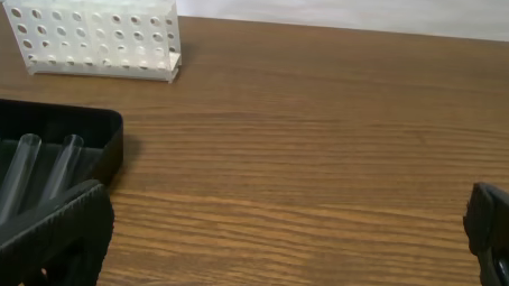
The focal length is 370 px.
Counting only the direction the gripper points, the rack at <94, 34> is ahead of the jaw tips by 336mm.
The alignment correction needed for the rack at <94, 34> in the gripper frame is 234mm to the left and 71mm down.
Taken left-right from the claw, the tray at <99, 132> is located 179mm to the left.
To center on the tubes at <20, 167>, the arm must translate left.
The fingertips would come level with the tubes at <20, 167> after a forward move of 170mm.
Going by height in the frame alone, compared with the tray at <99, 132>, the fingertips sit lower.
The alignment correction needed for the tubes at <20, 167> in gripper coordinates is 235mm to the left and 134mm down.
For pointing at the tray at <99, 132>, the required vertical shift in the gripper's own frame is down.
